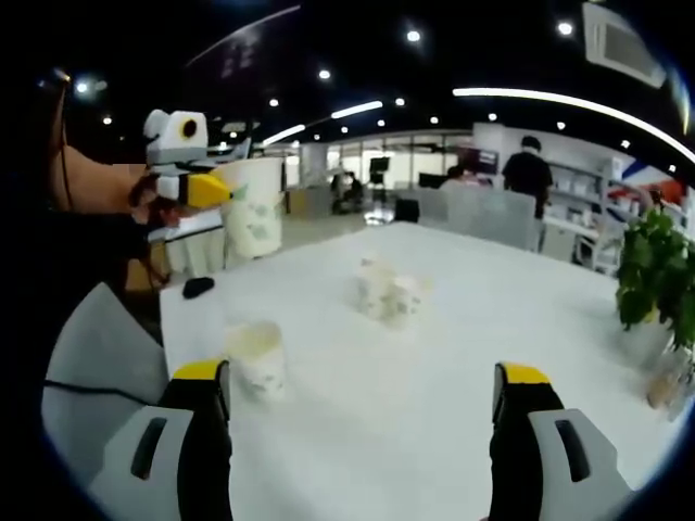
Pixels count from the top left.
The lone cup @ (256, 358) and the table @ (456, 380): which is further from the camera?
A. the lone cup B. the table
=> B.
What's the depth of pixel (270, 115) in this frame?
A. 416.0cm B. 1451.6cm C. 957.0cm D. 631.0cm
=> A.
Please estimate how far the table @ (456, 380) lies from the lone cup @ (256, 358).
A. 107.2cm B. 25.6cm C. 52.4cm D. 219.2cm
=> B.
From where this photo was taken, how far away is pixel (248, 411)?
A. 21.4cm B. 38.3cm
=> A.
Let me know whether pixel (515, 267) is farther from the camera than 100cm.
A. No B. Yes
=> A.
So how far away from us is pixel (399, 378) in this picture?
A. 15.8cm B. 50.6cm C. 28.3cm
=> C.
